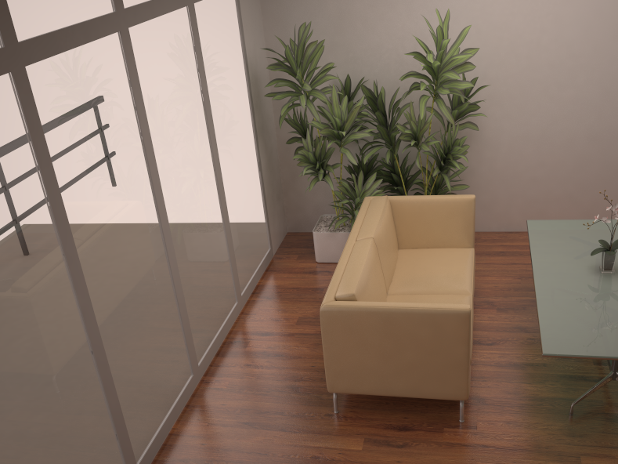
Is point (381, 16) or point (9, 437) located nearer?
point (9, 437)

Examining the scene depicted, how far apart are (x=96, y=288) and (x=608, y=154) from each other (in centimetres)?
463

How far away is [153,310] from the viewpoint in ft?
13.6

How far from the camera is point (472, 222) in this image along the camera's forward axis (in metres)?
5.44

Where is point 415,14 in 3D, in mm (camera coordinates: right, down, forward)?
(890, -1815, 6046)

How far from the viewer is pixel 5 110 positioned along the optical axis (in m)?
2.86

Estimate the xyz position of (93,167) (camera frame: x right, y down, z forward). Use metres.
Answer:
(-1.10, -0.33, 3.52)

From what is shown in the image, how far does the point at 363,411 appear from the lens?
4.36 metres

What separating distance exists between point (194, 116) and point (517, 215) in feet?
10.8

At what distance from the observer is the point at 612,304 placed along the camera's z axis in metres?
4.22

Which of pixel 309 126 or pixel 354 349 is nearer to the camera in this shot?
pixel 354 349

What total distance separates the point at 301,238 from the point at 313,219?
24cm

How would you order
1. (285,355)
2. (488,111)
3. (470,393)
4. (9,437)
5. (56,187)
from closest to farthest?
(9,437) < (56,187) < (470,393) < (285,355) < (488,111)

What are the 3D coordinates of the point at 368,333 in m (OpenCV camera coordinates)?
(0.35, 0.60, 4.07)

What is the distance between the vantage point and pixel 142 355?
3.99 meters

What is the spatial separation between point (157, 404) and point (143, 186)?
1338 mm

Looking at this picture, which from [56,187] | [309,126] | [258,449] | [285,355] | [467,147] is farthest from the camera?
[309,126]

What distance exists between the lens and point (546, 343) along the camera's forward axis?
391 cm

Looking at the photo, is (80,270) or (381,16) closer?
(80,270)

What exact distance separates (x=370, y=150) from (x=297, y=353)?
1946 millimetres

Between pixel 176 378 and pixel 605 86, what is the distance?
4229 mm

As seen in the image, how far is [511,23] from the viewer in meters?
5.92

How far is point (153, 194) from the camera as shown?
4.18 meters
